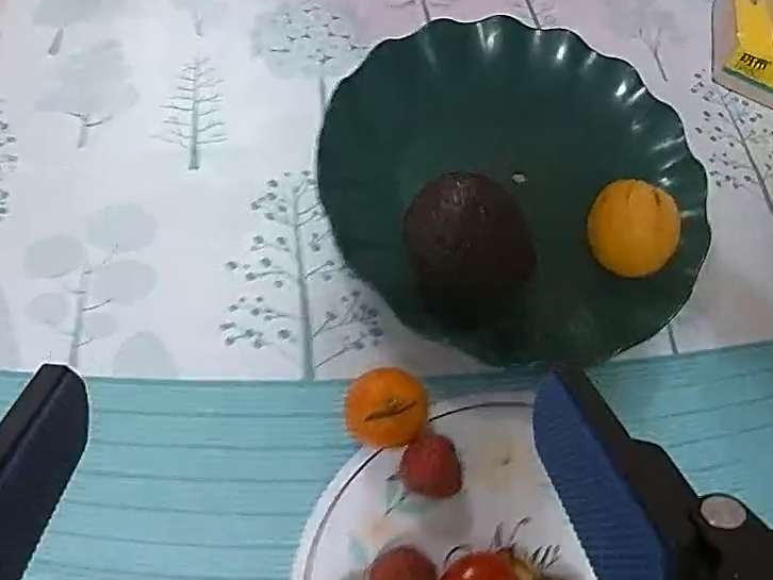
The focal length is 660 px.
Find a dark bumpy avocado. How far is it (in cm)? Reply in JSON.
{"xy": [463, 227], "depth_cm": 30.4}
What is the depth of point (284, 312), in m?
0.347
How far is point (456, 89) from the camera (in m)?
0.414
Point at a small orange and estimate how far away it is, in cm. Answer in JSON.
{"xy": [387, 404], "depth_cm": 28.6}
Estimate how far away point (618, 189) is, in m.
0.325
